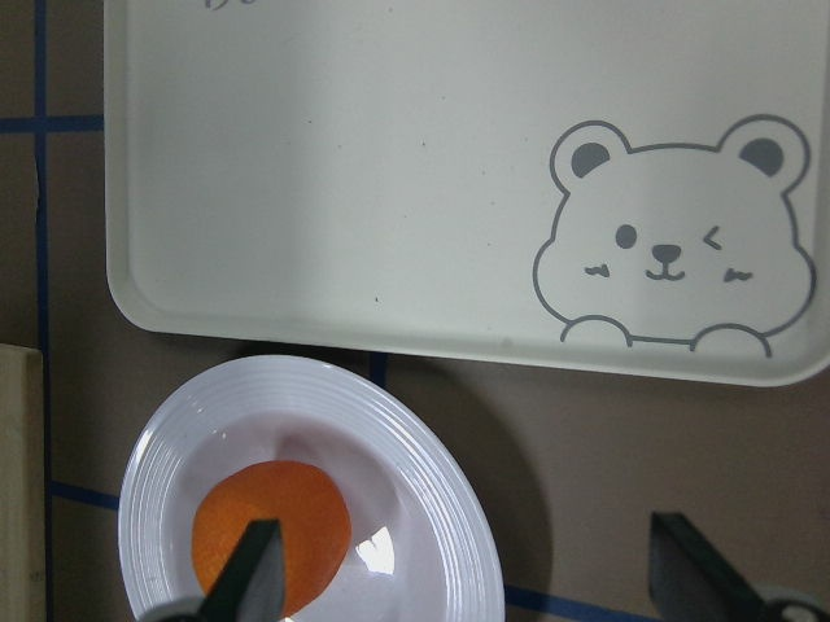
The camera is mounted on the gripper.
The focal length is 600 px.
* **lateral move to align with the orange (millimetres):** 72 to the left
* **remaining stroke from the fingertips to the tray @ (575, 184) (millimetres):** 127
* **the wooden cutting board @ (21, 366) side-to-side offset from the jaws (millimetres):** 272 to the left
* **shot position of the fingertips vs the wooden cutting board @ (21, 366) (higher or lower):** lower
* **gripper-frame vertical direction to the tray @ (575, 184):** up
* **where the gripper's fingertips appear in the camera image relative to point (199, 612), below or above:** above
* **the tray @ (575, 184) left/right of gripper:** right
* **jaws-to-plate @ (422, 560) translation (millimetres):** 10 to the left, 83 down and 135 forward
